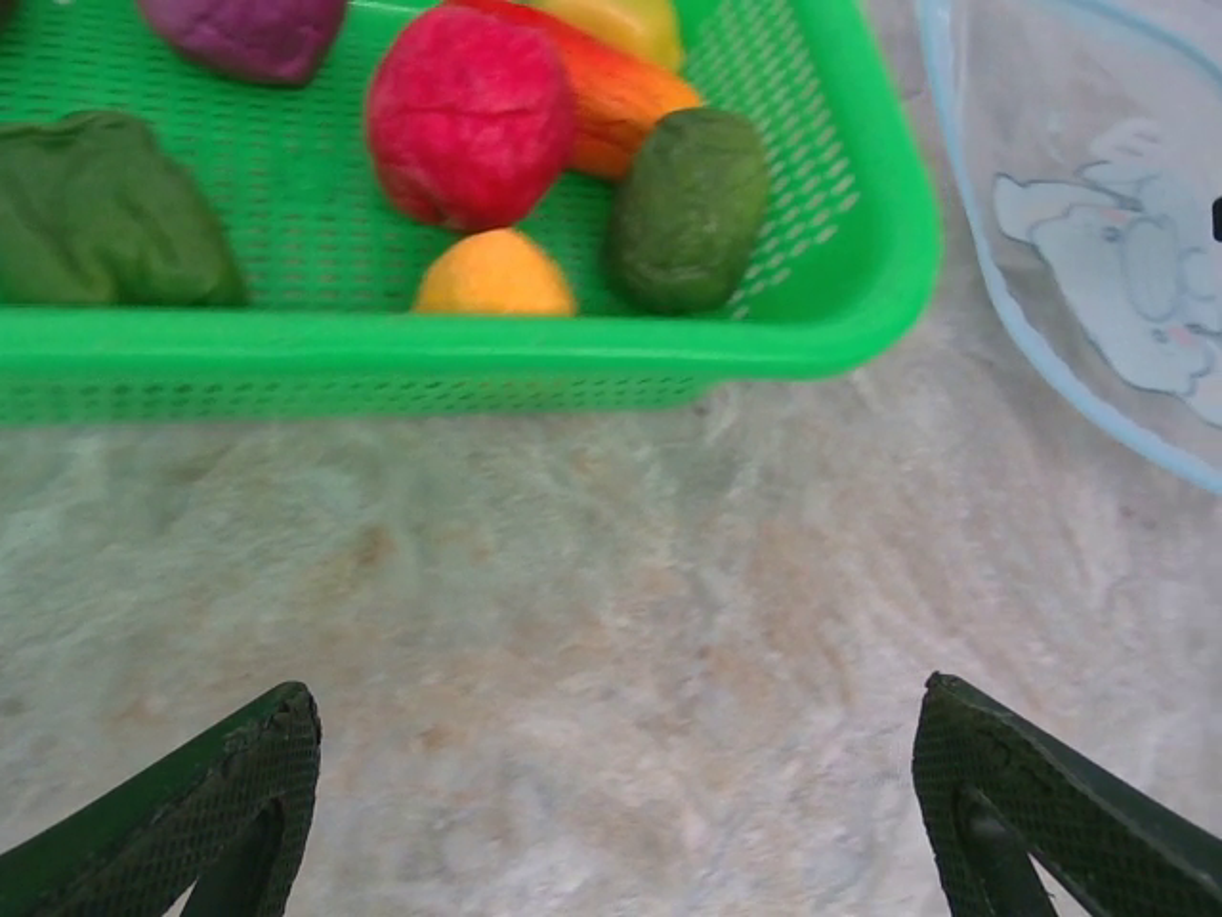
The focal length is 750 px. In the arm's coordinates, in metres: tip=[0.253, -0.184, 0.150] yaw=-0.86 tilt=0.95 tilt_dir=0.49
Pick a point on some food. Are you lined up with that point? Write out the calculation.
Food: at (694, 191)
Spot straight below the gripper: (474, 771)
Offset right in the image ≈ 0.052 m
Offset up in the image ≈ 0.177 m
Image right, in the arm's axes = (cos(yaw), sin(yaw)) = (cos(-0.86), sin(-0.86)) = (0.652, -0.758)
Image up, in the arm's axes = (-sin(yaw), cos(yaw)) = (0.758, 0.652)
Move = offset right · image right + offset up · image up = 0.052 · (0.652, -0.758) + 0.177 · (0.758, 0.652) = (0.168, 0.076) m
Goal = tip + move = (0.253, -0.184) + (0.168, 0.076) = (0.421, -0.108) m
Length of the move = √(0.168² + 0.076²) = 0.184 m
Lined up (within 0.02 m)? 0.184 ≥ 0.02, so no
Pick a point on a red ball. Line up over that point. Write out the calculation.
Red ball: at (468, 104)
Spot straight below the gripper: (474, 771)
Offset right in the image ≈ -0.024 m
Offset up in the image ≈ 0.192 m
Image right, in the arm's axes = (cos(yaw), sin(yaw)) = (cos(-0.86), sin(-0.86)) = (0.652, -0.758)
Image up, in the arm's axes = (-sin(yaw), cos(yaw)) = (0.758, 0.652)
Move = offset right · image right + offset up · image up = -0.024 · (0.652, -0.758) + 0.192 · (0.758, 0.652) = (0.130, 0.143) m
Goal = tip + move = (0.253, -0.184) + (0.130, 0.143) = (0.383, -0.041) m
Length of the move = √(0.130² + 0.143²) = 0.193 m
Lined up already (within 0.02 m)? 0.193 ≥ 0.02, so no
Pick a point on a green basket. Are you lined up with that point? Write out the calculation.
Green basket: at (837, 285)
Spot straight below the gripper: (474, 771)
Offset right in the image ≈ 0.096 m
Offset up in the image ≈ 0.142 m
Image right, in the arm's axes = (cos(yaw), sin(yaw)) = (cos(-0.86), sin(-0.86)) = (0.652, -0.758)
Image up, in the arm's axes = (-sin(yaw), cos(yaw)) = (0.758, 0.652)
Move = offset right · image right + offset up · image up = 0.096 · (0.652, -0.758) + 0.142 · (0.758, 0.652) = (0.170, 0.020) m
Goal = tip + move = (0.253, -0.184) + (0.170, 0.020) = (0.423, -0.164) m
Length of the move = √(0.170² + 0.020²) = 0.171 m
Lined up (within 0.02 m)? 0.171 ≥ 0.02, so no
